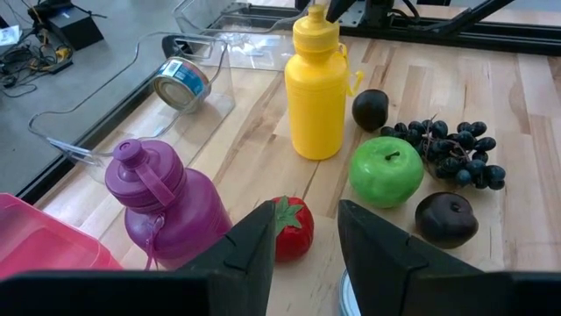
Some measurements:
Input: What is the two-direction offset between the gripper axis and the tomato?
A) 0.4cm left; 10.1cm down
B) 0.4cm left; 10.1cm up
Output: A)
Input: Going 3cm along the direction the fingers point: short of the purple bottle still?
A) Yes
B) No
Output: A)
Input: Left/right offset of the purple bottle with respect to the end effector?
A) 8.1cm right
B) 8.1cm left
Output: B)
